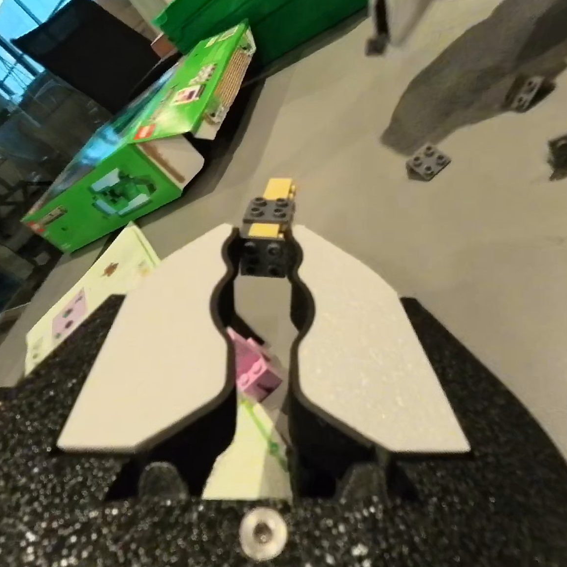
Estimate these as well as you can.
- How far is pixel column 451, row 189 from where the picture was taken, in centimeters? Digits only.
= 20.0
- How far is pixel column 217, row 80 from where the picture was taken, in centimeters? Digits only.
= 38.0
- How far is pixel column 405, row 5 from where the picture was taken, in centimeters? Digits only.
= 19.9
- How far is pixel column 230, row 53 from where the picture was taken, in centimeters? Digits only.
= 40.8
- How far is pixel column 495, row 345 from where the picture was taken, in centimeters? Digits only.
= 14.7
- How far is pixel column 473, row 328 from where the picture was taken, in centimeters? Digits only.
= 15.5
